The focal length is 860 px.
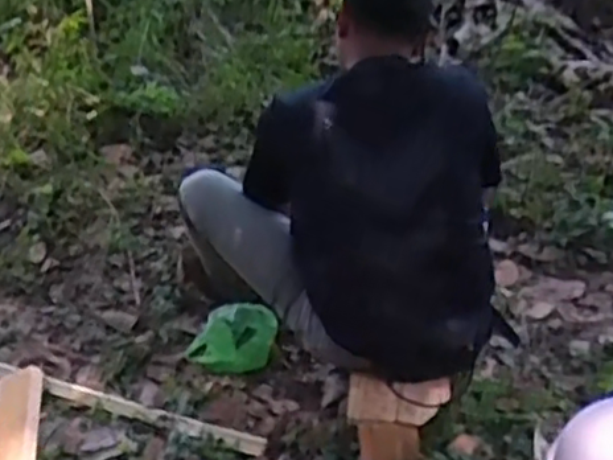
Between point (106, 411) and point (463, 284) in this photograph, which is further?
point (106, 411)

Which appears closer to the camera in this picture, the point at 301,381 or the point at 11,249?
the point at 301,381

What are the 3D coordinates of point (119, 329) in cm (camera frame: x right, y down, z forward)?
(-46.6, 24.8, 213.6)

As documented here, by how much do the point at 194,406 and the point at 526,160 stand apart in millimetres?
1297

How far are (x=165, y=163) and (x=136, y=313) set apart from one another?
2.830 ft

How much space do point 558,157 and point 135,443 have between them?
5.014ft

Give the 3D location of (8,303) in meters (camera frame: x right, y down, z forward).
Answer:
(-0.801, 0.197, 2.297)

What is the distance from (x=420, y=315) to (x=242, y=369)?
1.752 feet

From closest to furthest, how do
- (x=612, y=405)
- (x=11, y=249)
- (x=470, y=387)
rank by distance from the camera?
(x=612, y=405) < (x=470, y=387) < (x=11, y=249)

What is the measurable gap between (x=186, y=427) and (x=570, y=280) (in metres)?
1.007

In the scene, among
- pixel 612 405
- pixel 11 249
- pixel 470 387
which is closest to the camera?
pixel 612 405

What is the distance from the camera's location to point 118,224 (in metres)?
2.399

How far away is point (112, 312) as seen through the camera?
7.187 ft

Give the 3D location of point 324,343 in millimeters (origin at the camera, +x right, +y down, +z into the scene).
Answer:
(35, 224, 1719)

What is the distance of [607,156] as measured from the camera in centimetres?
253.6

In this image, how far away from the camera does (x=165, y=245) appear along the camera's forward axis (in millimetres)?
2406

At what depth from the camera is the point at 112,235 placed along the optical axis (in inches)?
93.24

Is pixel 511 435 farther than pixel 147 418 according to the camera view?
No

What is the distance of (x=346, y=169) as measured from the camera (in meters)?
1.539

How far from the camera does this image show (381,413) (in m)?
1.597

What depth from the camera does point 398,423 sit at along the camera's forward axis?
1.596 meters

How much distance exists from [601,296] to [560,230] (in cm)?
21.1

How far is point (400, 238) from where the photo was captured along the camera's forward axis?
1.564 m
